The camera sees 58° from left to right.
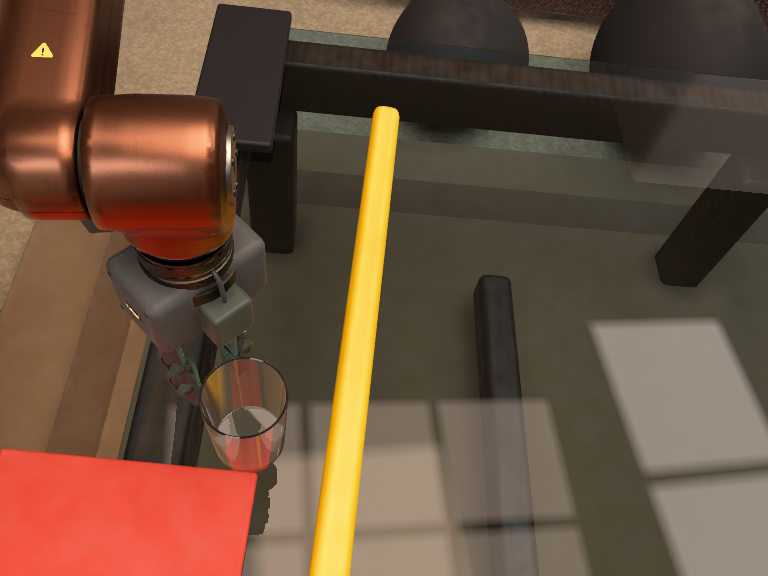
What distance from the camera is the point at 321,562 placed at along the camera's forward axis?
1.968 ft

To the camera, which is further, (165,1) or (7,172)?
(165,1)

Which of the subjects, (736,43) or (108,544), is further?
(736,43)

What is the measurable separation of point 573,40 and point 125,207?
68.42 inches

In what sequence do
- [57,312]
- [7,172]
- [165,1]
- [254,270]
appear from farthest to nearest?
[165,1] → [57,312] → [254,270] → [7,172]

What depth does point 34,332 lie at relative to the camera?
3.923 feet

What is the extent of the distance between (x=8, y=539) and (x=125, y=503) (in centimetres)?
9.8

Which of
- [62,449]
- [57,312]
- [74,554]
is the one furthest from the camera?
[57,312]

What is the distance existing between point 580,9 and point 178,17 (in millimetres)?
1050

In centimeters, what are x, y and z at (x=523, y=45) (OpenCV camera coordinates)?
(30.6, -53.2, 150.9)

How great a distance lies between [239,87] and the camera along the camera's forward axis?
925mm

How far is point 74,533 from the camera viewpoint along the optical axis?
1.996 ft

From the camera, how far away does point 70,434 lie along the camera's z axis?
1.098 meters

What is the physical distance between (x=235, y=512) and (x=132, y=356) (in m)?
0.622

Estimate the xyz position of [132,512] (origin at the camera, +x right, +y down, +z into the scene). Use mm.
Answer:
(-228, 203, 623)

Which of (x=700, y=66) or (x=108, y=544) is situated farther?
(x=700, y=66)

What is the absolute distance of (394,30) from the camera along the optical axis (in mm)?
1533

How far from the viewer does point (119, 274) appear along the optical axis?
1.485ft

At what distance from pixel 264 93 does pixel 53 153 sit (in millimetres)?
597

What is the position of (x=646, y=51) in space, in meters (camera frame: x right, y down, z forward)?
(0.533, -0.480, 1.397)

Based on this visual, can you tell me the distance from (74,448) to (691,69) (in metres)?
1.303

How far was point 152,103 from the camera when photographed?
1.218 feet

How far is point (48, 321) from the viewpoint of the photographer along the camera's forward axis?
1210mm
